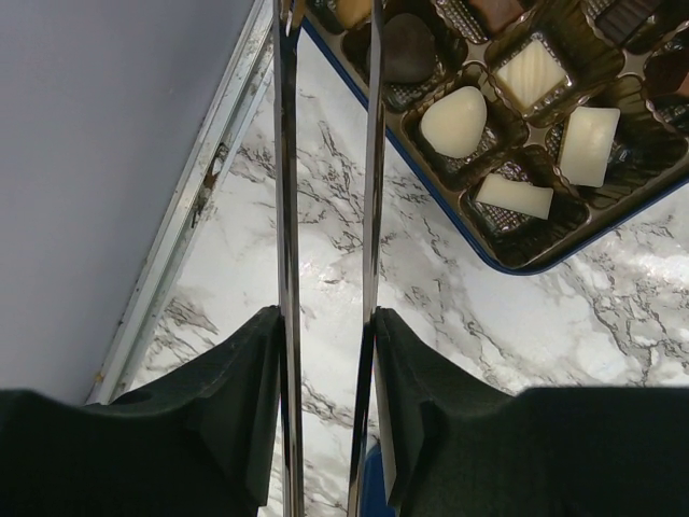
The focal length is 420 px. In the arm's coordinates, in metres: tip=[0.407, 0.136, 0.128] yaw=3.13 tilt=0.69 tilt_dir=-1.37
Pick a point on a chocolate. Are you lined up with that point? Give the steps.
Chocolate: pixel (622, 18)
Spot straight below the gripper: (368, 258)
Gap right in the image ≈ 0.108 m
Gap up in the image ≈ 0.110 m
Image right, in the arm's axes = (cos(yaw), sin(yaw)) = (cos(3.13), sin(3.13)) = (-1.000, 0.012)
Image up, in the arm's axes = (-sin(yaw), cos(yaw)) = (-0.012, -1.000)
Move = gap right × image right + gap up × image up = 0.108 × (-1.000, 0.012) + 0.110 × (-0.012, -1.000) = (-0.109, -0.109) m
Goal = tip + move = (0.407, 0.136) + (-0.109, -0.109) = (0.298, 0.027) m
Distance to move = √((-0.109)² + (-0.109)²) = 0.154 m
Lined up (within 0.02 m)? 0.154 ≥ 0.02, so no
